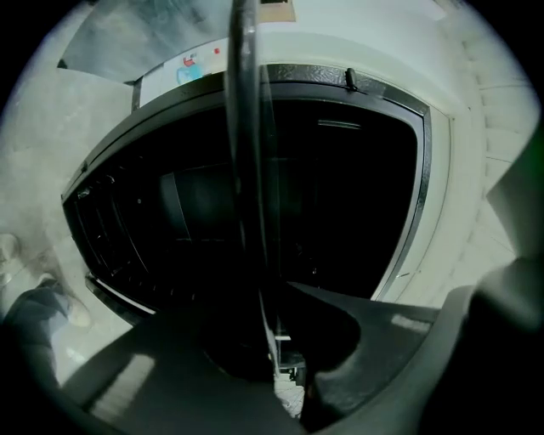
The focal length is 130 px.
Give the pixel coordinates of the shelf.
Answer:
(206, 204)

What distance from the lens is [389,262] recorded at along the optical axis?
0.122m
